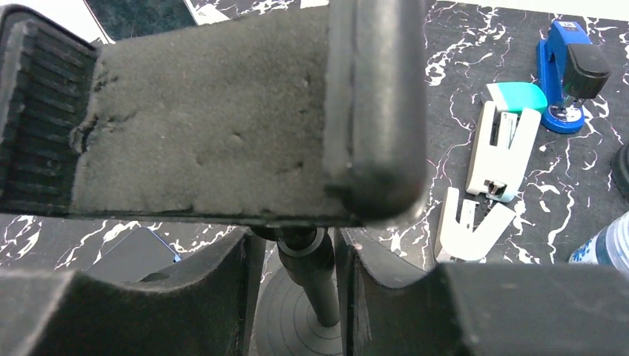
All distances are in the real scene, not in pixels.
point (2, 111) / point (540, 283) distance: 8.0 cm
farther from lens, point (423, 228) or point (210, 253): point (423, 228)
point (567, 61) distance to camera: 30.2 cm
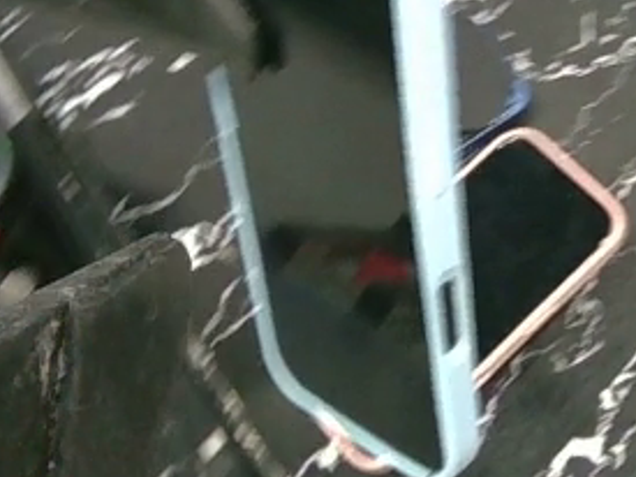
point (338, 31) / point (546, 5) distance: 30.0 cm
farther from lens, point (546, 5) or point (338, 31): point (546, 5)
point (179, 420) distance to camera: 48.7 cm
